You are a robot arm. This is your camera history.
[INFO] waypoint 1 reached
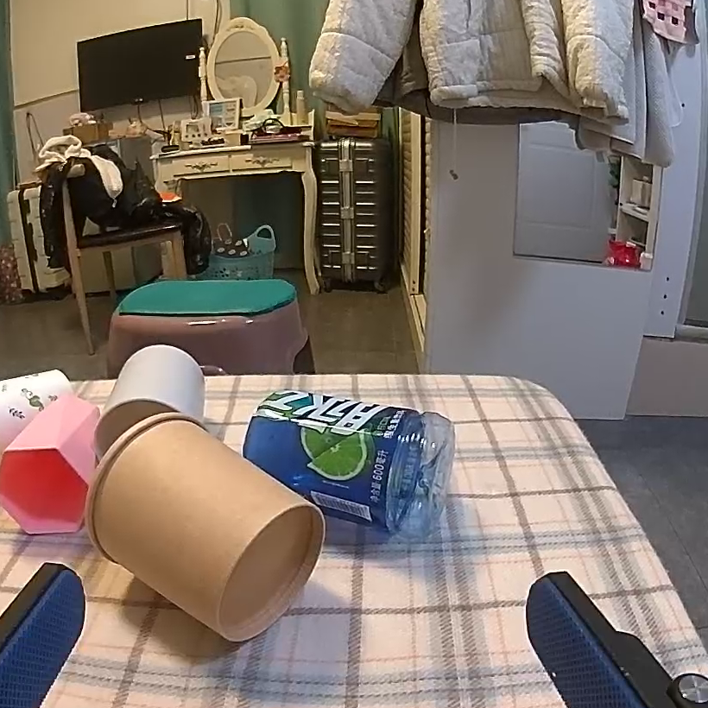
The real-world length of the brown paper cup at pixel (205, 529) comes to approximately eleven centimetres.
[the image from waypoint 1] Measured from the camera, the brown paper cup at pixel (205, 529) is twenty-two centimetres away.
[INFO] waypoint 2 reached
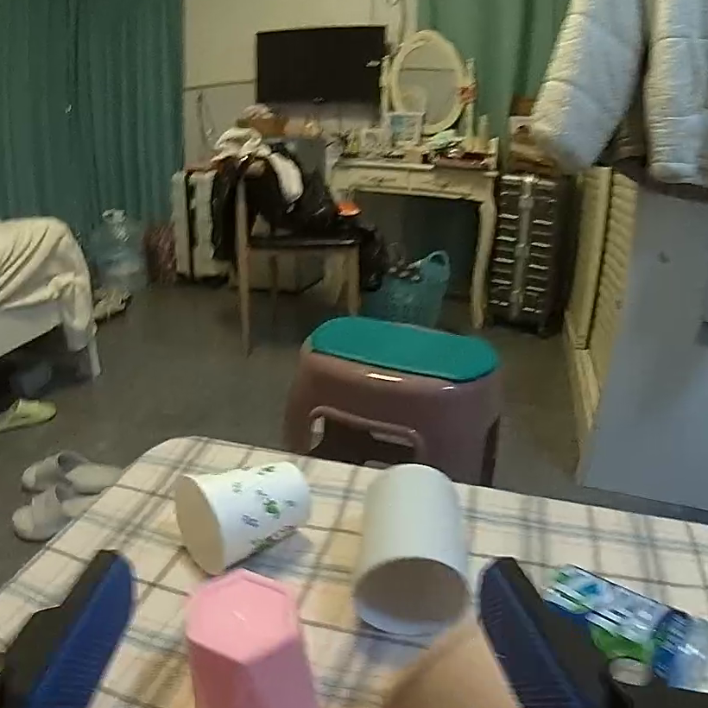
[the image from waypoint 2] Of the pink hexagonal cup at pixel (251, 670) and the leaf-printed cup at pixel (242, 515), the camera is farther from the leaf-printed cup.
